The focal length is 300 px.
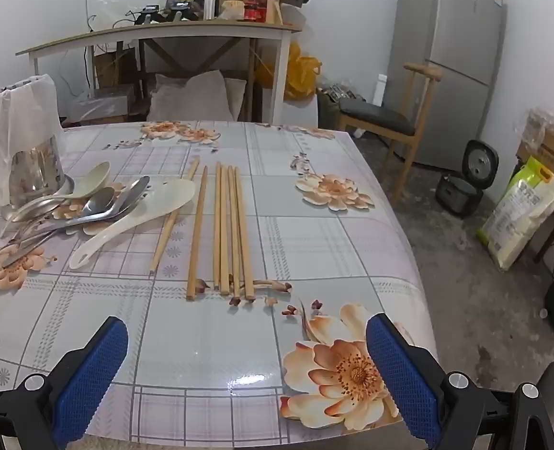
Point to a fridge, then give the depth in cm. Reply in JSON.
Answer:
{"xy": [452, 49], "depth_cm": 139.3}

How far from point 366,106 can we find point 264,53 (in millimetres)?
924

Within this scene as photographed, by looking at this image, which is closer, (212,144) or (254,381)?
(254,381)

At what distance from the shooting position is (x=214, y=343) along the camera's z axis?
0.637 ft

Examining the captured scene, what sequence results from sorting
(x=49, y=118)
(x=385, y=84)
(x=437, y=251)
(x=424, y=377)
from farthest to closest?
(x=385, y=84) → (x=437, y=251) → (x=49, y=118) → (x=424, y=377)

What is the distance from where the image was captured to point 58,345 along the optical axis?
0.160m

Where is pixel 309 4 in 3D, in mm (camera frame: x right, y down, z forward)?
(284, -1645, 1733)

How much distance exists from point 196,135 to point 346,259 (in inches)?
14.53

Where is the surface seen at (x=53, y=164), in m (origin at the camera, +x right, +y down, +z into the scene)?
(-0.279, -0.081, 0.287)

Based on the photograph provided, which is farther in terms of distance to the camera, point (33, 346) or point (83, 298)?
point (83, 298)

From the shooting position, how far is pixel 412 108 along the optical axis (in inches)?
67.22

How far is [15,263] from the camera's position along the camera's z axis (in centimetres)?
21.2

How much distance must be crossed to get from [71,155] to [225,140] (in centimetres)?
28.5

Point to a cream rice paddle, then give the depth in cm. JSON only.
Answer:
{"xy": [146, 217], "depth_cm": 29.5}

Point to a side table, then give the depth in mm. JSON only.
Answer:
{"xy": [165, 35], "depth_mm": 843}

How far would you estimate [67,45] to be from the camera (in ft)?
2.584

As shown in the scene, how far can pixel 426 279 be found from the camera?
100.0 cm

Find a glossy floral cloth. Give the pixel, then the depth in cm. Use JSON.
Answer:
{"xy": [194, 331], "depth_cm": 19.9}

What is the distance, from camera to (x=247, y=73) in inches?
64.66

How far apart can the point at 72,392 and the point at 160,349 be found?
135 millimetres

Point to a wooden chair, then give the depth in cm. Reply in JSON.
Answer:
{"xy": [385, 121], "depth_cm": 112.3}

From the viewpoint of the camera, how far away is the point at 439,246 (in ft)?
3.878
